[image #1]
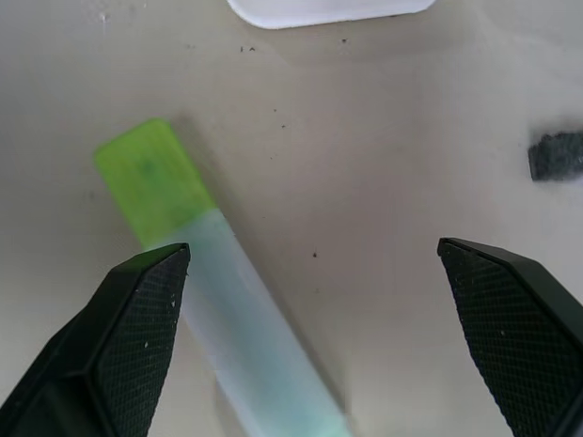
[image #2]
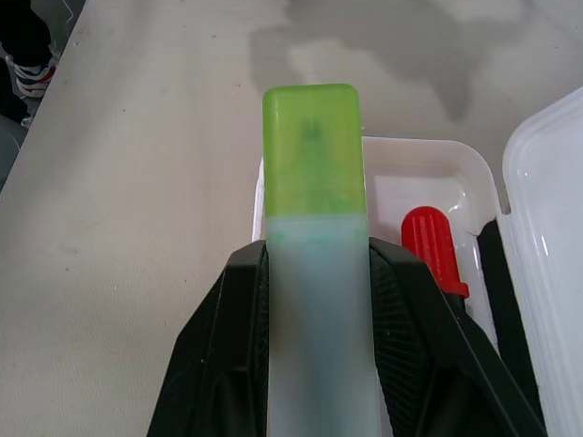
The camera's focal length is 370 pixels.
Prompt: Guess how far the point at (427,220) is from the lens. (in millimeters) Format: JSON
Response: {"value_mm": 150}

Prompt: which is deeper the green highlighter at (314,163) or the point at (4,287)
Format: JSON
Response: {"value": "point at (4,287)"}

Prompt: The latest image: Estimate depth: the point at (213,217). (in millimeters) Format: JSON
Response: {"value_mm": 155}

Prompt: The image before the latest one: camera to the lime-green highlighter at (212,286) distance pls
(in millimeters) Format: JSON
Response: {"value_mm": 108}

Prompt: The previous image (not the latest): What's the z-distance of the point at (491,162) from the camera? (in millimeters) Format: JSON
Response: {"value_mm": 144}

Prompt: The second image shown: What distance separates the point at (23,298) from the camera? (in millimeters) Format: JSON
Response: {"value_mm": 139}

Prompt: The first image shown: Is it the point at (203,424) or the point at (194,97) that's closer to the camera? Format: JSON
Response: {"value": "point at (203,424)"}

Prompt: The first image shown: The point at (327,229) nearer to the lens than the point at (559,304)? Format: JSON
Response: {"value": false}

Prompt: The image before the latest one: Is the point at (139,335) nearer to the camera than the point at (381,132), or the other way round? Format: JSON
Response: {"value": "point at (139,335)"}

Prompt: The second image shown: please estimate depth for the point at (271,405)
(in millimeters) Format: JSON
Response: {"value_mm": 83}

